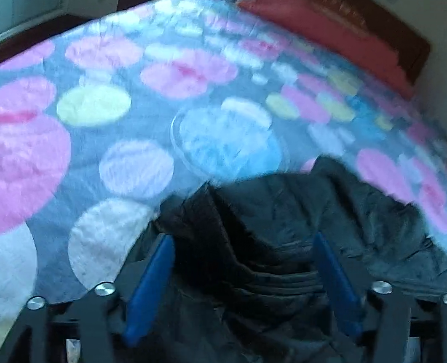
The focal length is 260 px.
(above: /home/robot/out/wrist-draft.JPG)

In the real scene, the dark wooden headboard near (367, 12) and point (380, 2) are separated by 151mm, point to point.
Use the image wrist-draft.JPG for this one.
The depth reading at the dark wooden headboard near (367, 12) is 1157mm.
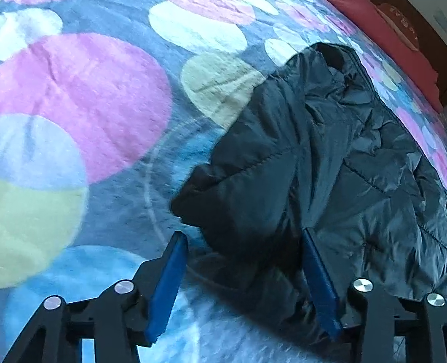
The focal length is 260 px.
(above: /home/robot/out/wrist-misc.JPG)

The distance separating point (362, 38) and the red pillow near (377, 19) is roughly 347mm.
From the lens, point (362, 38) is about 879mm away.
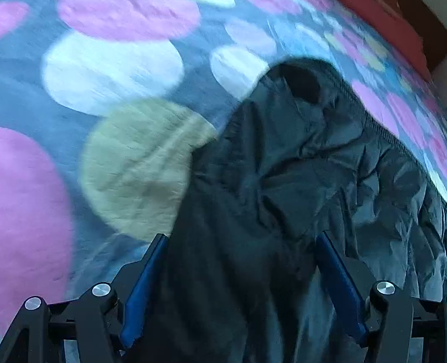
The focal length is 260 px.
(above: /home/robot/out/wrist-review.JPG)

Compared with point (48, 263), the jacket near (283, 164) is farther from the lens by 36mm.
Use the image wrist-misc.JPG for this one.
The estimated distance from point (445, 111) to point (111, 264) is 2103mm.
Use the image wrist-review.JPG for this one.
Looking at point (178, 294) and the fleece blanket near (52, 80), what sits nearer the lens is point (178, 294).
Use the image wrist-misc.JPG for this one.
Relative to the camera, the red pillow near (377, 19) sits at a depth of 996mm.
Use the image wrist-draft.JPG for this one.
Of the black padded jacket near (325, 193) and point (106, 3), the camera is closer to the black padded jacket near (325, 193).
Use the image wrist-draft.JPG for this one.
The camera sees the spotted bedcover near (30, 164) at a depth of 217mm.
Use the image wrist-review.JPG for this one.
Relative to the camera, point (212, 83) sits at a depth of 219mm.
